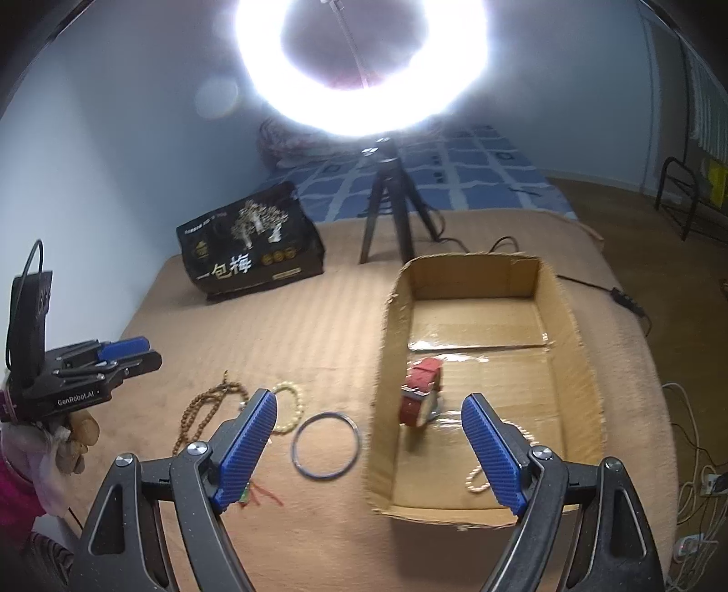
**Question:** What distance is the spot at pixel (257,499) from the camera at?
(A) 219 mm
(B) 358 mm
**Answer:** A

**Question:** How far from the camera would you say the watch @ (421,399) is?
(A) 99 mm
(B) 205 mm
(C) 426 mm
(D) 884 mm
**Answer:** B

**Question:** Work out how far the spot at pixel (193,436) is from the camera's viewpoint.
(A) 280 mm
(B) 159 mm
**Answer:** A

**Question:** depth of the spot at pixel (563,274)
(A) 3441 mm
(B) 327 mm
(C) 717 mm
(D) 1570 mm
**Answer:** B

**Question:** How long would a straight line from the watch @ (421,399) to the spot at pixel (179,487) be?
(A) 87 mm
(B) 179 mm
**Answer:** B

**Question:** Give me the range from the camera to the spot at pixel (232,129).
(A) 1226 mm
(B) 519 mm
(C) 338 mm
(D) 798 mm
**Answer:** D

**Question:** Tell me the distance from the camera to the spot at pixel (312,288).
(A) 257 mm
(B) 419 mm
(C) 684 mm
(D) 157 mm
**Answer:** B

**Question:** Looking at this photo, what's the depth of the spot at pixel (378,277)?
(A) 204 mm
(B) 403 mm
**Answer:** B

